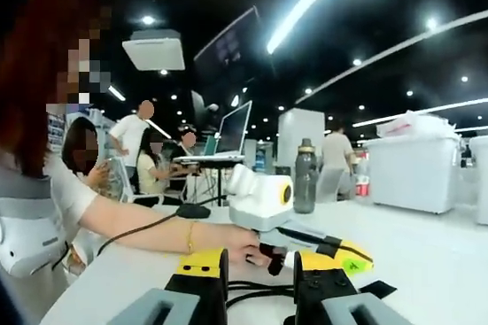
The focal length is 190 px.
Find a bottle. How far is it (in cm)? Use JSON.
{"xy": [305, 165], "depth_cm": 59.7}
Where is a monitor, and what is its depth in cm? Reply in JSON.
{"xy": [234, 122], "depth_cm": 89.8}
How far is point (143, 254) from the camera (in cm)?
22.0
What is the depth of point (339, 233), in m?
0.39
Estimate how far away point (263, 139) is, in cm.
579.0
